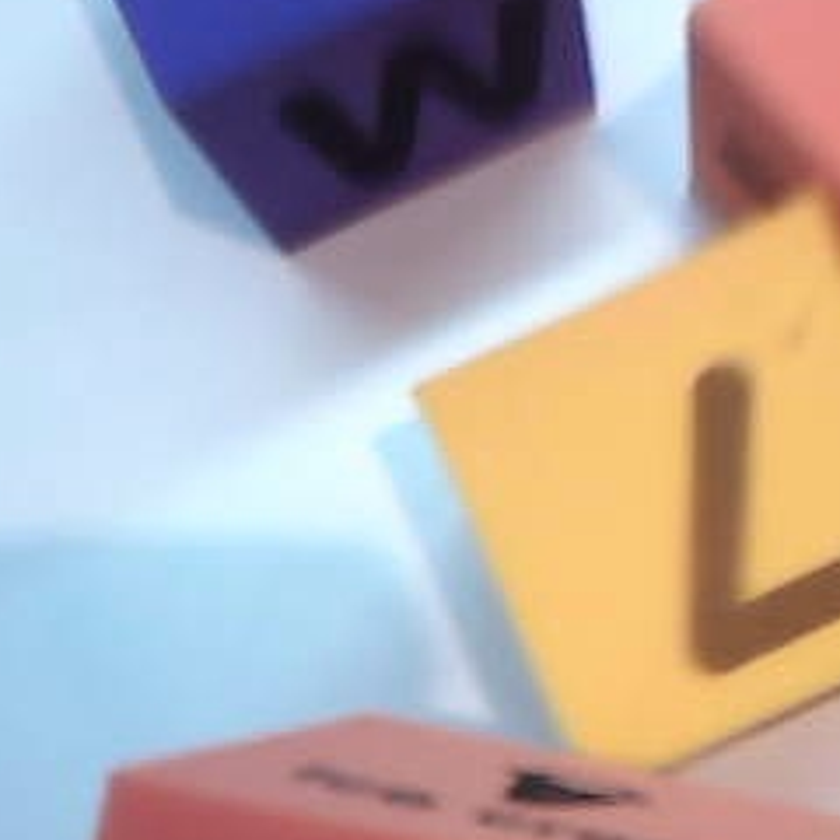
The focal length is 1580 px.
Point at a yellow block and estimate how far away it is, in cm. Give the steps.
Position in the image: (712, 495)
Edge pixels: (616, 298), (807, 702)
Size in pixels = sqrt((807 - 616)**2 + (702 - 298)**2) = 447 px
Physical size ~ 4.9 cm
Depth = focal length * physical size / size in pixels = 1580 * 4.9 / 447 = 17.3 cm
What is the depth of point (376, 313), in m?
0.225
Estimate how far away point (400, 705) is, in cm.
22.0
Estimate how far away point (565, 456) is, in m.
0.172
